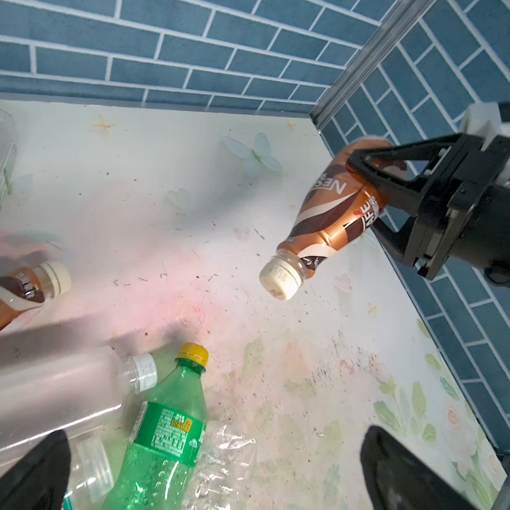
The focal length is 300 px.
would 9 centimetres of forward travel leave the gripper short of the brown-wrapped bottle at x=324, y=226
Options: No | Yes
Yes
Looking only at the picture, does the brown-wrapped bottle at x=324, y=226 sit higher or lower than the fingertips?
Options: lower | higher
higher
